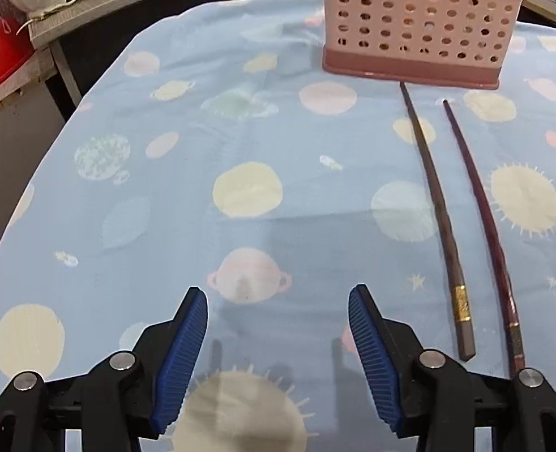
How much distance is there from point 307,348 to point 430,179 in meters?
0.138

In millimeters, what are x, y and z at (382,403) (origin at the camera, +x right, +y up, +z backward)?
(27, -46, -79)

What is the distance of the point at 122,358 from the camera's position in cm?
7.7

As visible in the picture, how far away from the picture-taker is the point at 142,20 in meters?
0.478

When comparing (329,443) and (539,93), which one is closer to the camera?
(329,443)

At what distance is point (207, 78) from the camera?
31.3 cm

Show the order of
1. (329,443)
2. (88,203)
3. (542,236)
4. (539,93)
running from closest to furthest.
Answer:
(329,443) < (542,236) < (88,203) < (539,93)

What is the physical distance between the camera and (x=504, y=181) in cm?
21.3

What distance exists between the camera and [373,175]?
0.226 m

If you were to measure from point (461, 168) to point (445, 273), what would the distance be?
0.292 feet

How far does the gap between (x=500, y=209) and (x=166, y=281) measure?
216 mm

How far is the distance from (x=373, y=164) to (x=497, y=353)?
0.146 m

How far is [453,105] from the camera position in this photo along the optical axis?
0.266 meters

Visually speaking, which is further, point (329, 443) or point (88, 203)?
point (88, 203)

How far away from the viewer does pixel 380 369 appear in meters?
0.085

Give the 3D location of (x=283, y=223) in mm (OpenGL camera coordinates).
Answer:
(3, 2, -209)

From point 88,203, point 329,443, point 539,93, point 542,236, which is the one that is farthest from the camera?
point 539,93

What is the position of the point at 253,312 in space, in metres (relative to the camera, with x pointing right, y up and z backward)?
(-0.012, -0.045, -0.177)

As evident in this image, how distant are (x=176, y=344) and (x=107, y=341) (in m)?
0.109

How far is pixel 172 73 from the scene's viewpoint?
0.329 m

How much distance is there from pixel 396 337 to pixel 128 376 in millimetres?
71

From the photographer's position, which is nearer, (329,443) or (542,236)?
(329,443)

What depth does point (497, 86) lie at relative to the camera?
27.8 cm
